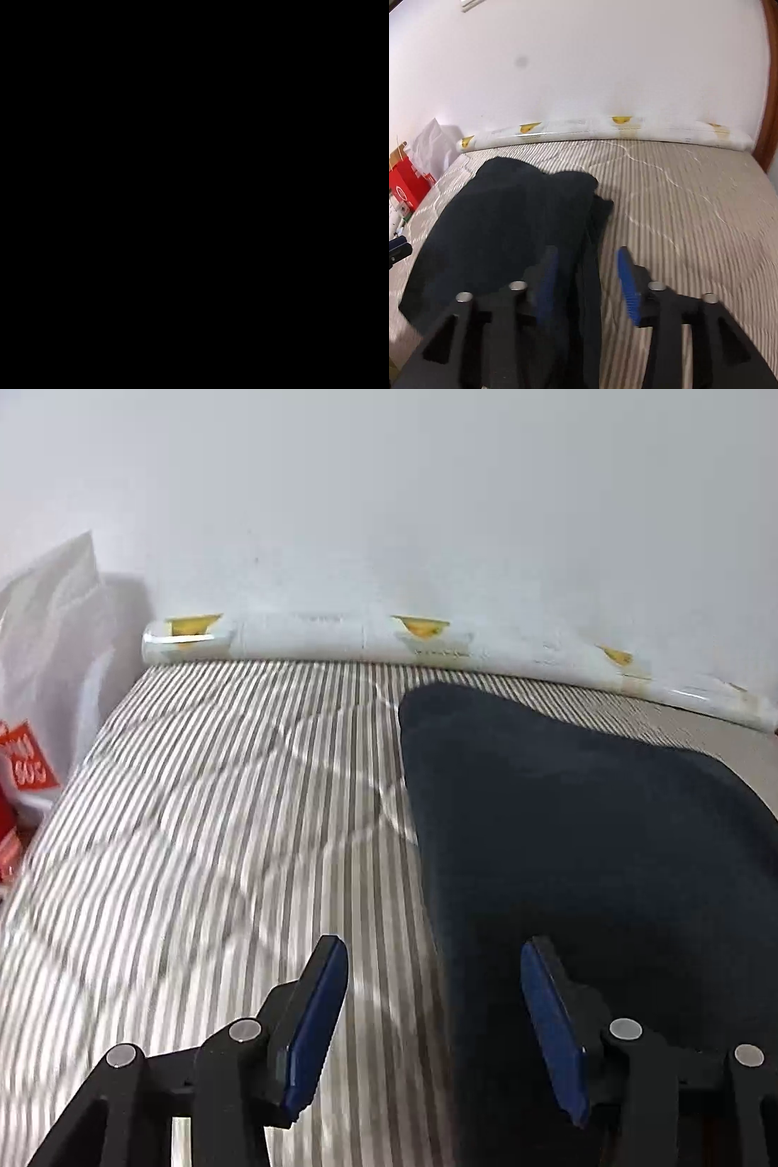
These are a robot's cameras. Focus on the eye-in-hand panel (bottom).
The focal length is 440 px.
the depth at the striped mattress @ (215, 853), in mm? No need to be exact.
233 mm
The spot at (632, 1070) closer than 40 mm to the lens? Answer yes or no.
No
Please estimate how far the striped mattress @ (215, 853) lies from the spot at (632, 1070). Report lengths in mm. No need to be exact.
229 mm
Figure out whether the spot at (592, 685) or the spot at (380, 1017) is nearer the camera.
The spot at (380, 1017)
Tell me how far into the scene the spot at (221, 602) sits, measured from the camera. Report lengths in mm. No need to be exact.
436 mm
Let me know the depth of the spot at (355, 738). Report lengths in mm. No need to be exact.
331 mm
